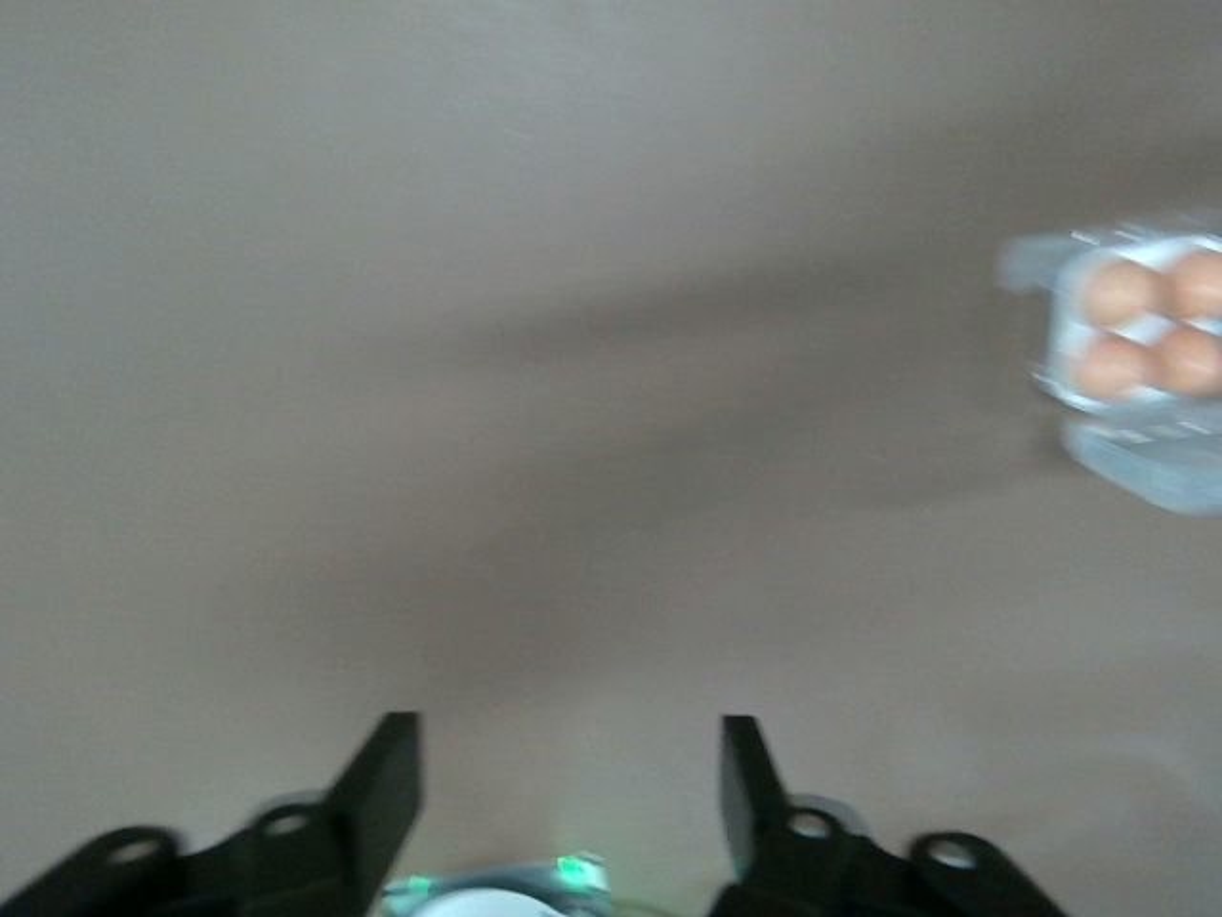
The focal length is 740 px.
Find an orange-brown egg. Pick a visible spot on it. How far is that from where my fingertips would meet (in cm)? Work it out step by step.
Where the fingertips would meet: pixel (570, 746), depth ~ 16.4 cm
Orange-brown egg: pixel (1194, 277), depth ~ 42.8 cm
Ahead = object depth - fingertip depth = 42.8 - 16.4 = 26.4 cm
Right of the fingertips ~ 34.7 cm
Down from the fingertips ~ -17.2 cm
Straight-line distance = sqrt(ahead**2 + right**2 + down**2) = sqrt(26.4**2 + 34.7**2 + (-17.2)**2) = 46.9 cm
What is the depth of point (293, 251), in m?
0.43
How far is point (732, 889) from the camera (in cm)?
9.2
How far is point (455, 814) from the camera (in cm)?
61.3
